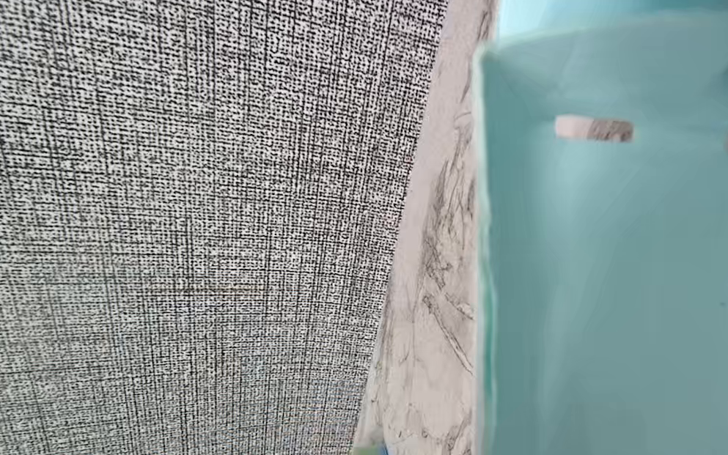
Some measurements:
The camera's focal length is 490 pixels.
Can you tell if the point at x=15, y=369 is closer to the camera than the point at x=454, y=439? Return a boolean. false
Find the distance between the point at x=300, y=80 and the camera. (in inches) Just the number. 17.1
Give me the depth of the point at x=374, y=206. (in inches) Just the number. 19.5
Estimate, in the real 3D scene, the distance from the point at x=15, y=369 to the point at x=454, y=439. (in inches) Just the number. 16.2
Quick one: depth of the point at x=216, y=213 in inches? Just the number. 18.9
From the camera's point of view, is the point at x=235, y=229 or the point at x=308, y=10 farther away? point at x=235, y=229
